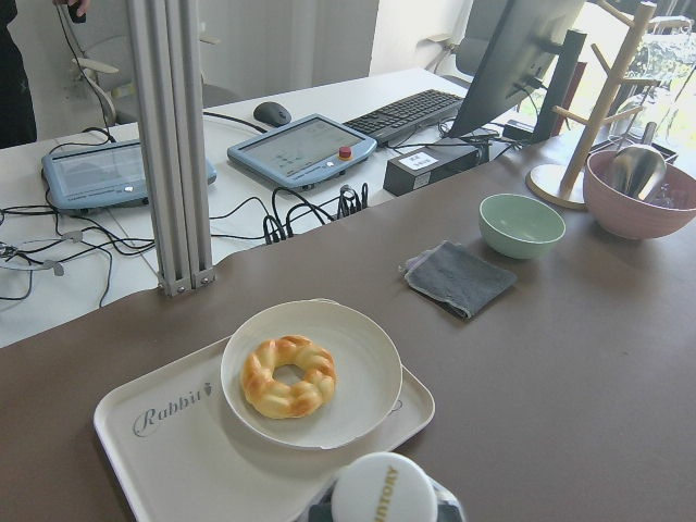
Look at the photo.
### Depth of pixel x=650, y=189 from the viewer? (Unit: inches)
The distance from the camera to pixel x=650, y=189 is 33.2 inches.

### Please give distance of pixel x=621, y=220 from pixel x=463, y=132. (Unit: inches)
The 3D distance between pixel x=621, y=220 and pixel x=463, y=132 comes to 14.5 inches.

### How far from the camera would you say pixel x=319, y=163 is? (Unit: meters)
The range from the camera to pixel x=319, y=163 is 1.106 meters.

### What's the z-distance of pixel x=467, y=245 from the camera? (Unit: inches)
Measured from the camera, pixel x=467, y=245 is 31.5 inches away.

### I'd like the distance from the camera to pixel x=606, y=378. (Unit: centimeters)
The distance from the camera to pixel x=606, y=378 is 61.6 centimeters.

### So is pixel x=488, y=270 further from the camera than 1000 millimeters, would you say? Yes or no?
No

